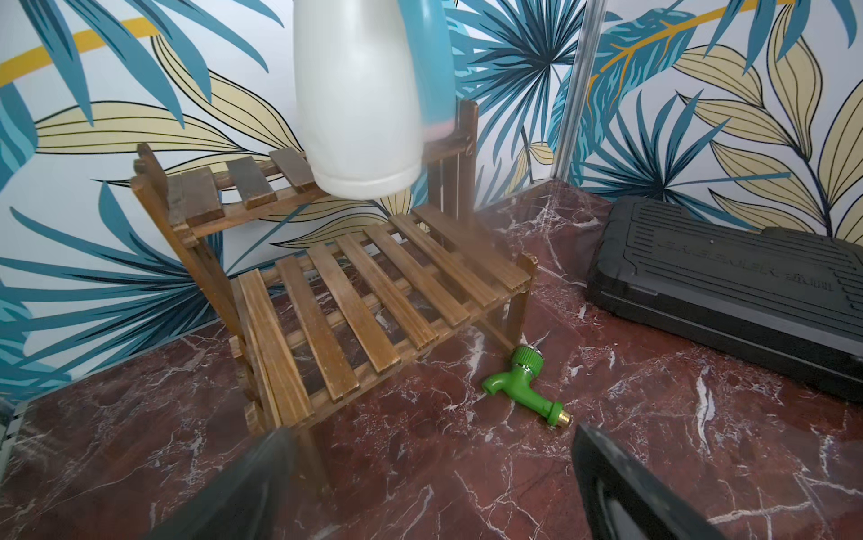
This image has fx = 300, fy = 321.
Suppose you drive the end effector forward by 5.8 cm. Would you still come up short of the cream-white bottle at (358, 102)?
a. Yes
b. No
a

How much more must the gripper move forward for its fingers to be level with the green tap fitting at (513, 381)?
a. 11 cm
b. 23 cm
b

From the wrist cam's point of view, where is the cream-white bottle at (358, 102) relative to the gripper's aim, horizontally and vertically?
a. 4 cm to the left / 9 cm up
b. 4 cm to the right / 9 cm up
c. 4 cm to the left / 9 cm down
d. 4 cm to the right / 9 cm down
a

Looking at this frame, should the TCP go left to align with the green tap fitting at (513, 381)?
a. No
b. Yes
a

